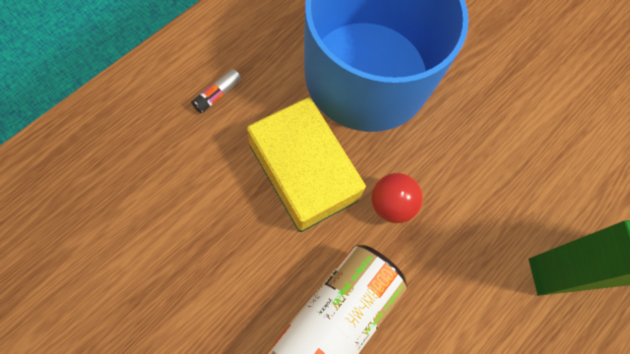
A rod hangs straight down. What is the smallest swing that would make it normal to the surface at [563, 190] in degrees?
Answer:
0°.
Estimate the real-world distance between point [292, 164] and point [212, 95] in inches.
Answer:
4.3 inches.
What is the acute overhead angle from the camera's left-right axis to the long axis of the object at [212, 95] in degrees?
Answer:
46°.
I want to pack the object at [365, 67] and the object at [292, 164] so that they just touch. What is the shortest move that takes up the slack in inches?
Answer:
0.5 inches.
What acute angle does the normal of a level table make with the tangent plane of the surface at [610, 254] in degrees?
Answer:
0°.
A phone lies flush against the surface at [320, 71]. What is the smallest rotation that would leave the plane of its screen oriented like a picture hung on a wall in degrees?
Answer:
2°.
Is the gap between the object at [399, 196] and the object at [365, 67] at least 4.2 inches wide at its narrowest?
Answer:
No.
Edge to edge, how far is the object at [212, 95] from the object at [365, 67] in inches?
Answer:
2.3 inches.
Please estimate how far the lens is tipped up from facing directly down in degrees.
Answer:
20°.
